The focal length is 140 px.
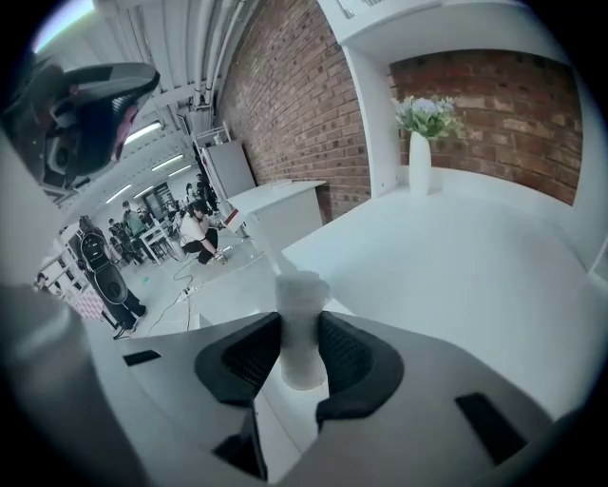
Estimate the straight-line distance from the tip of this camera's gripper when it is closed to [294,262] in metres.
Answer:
0.162

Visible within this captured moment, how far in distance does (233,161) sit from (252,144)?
391 millimetres

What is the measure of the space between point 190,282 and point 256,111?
2144mm

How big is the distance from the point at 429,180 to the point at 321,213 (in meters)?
0.921

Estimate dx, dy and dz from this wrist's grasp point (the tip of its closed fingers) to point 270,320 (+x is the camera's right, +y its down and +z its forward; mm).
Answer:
(-16, 5, -13)

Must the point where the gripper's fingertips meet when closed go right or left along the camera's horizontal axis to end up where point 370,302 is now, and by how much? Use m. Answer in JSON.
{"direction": "right", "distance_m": 0.092}

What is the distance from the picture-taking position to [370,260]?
0.221 metres

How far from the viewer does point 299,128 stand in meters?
0.901

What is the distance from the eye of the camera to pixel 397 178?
1.605 feet

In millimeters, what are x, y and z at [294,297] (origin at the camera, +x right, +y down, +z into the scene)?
(-6, 43, 102)

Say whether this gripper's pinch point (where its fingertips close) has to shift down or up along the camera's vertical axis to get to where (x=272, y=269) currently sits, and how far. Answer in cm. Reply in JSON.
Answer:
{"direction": "down", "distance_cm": 25.7}

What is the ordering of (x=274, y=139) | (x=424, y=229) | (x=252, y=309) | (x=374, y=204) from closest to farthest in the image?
(x=424, y=229) < (x=374, y=204) < (x=252, y=309) < (x=274, y=139)

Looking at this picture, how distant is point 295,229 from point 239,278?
89.2 cm

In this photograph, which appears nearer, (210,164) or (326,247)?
(326,247)

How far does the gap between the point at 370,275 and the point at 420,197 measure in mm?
380

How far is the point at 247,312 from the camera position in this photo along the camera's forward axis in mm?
1031

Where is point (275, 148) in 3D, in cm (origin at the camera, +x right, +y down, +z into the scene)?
(-26.5, -90.2, 127.2)

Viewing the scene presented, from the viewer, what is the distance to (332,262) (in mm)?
239

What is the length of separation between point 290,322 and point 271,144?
1.614 meters

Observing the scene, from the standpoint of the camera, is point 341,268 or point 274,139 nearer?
point 341,268

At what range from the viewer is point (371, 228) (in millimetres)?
295

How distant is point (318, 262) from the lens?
248mm

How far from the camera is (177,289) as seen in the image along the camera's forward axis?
1427 millimetres

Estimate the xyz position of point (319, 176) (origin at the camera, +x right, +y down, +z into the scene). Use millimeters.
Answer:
(128, -473, 1017)

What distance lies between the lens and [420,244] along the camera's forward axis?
0.217 m

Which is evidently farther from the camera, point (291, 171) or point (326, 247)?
point (291, 171)

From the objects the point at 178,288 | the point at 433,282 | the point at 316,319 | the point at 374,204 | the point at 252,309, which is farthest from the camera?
the point at 178,288
